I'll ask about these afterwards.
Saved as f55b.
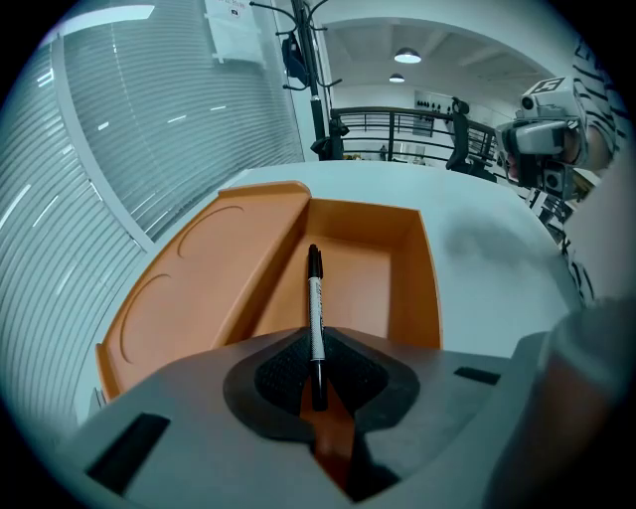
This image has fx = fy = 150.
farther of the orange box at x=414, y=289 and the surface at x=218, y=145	the surface at x=218, y=145
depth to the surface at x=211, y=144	0.417 m
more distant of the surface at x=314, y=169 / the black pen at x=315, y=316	the surface at x=314, y=169
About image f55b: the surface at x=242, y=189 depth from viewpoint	0.174 m
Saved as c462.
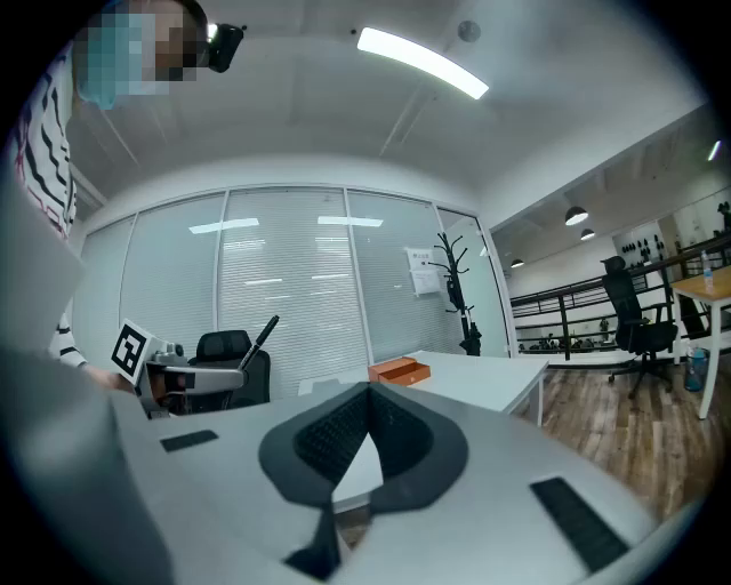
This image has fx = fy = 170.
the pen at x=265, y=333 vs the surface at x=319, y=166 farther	the surface at x=319, y=166
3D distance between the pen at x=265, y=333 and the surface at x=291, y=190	1.630 m
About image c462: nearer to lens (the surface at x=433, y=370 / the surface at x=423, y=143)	the surface at x=433, y=370
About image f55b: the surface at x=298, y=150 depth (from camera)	0.980 m
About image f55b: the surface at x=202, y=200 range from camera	0.447 m
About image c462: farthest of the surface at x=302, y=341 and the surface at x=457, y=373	the surface at x=302, y=341
